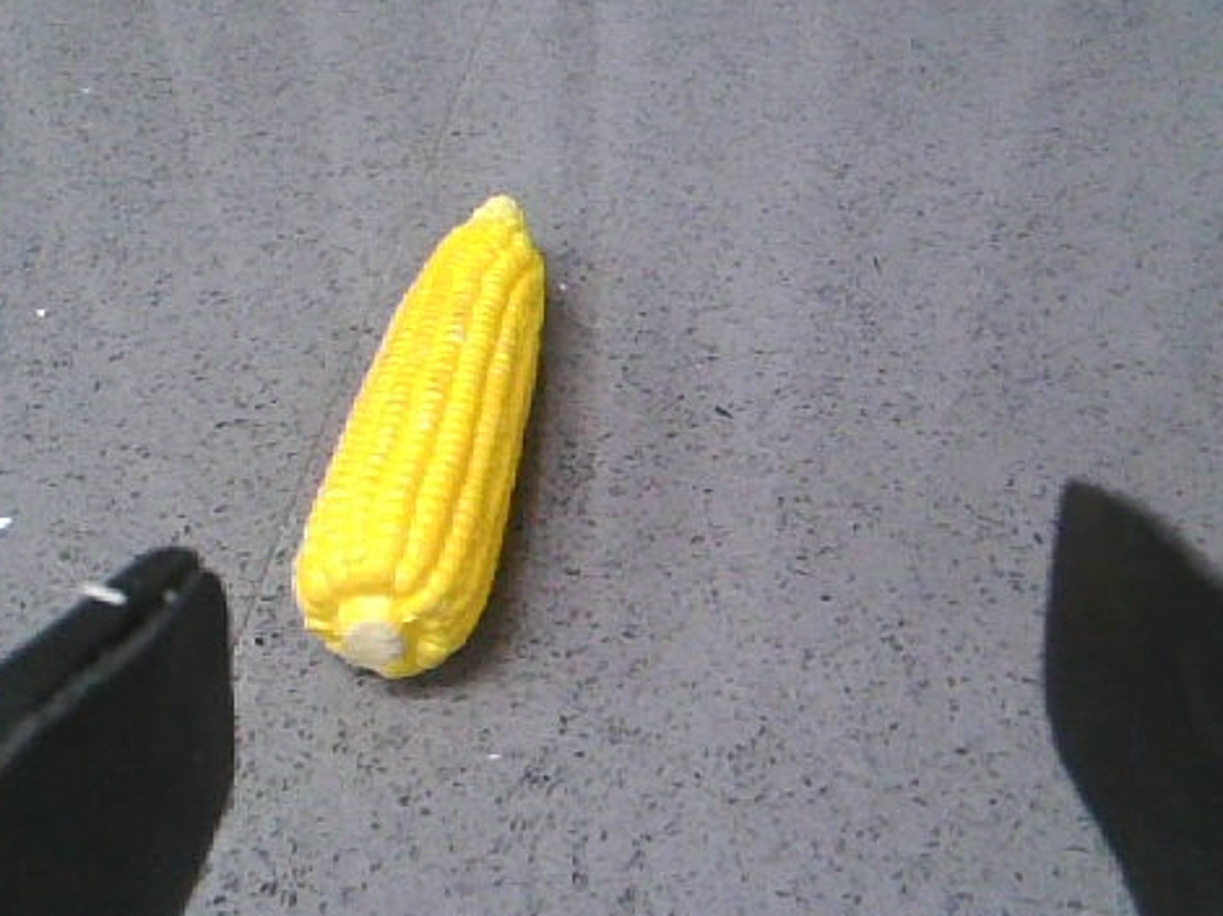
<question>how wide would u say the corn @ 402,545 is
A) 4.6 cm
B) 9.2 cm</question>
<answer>A</answer>
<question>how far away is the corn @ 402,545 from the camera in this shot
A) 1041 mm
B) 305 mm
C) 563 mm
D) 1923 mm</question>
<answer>B</answer>
